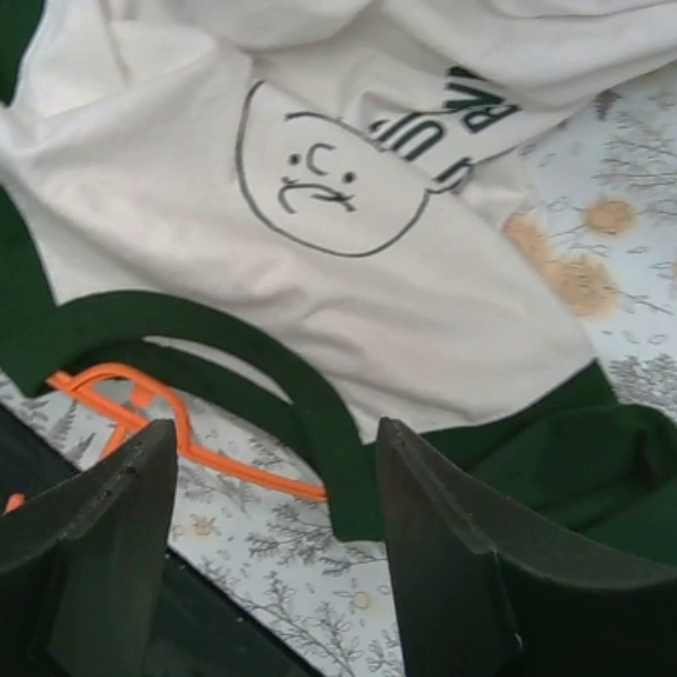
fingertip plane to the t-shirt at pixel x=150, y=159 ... 168 millimetres
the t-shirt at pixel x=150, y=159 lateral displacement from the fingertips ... left by 57 millimetres
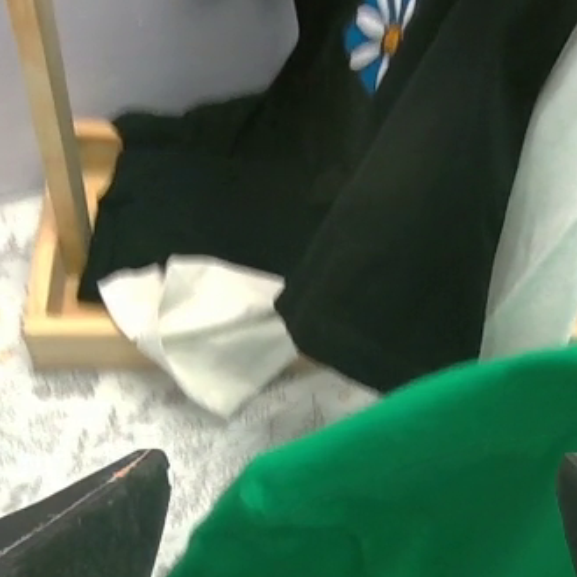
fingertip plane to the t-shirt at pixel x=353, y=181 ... 214 millimetres
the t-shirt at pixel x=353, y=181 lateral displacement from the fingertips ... left by 8 millimetres
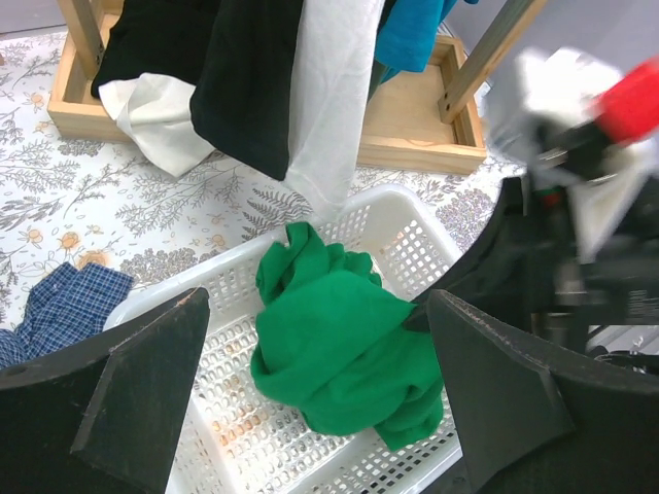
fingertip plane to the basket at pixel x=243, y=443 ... 30 millimetres
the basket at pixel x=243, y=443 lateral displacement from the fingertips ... left by 79 millimetres
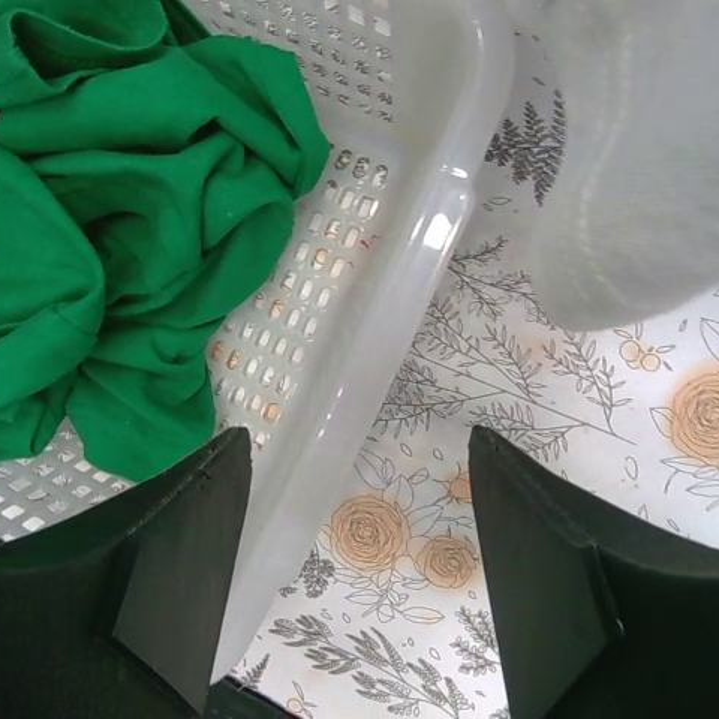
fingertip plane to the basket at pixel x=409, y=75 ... 142 millimetres
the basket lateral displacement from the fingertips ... right by 18 millimetres
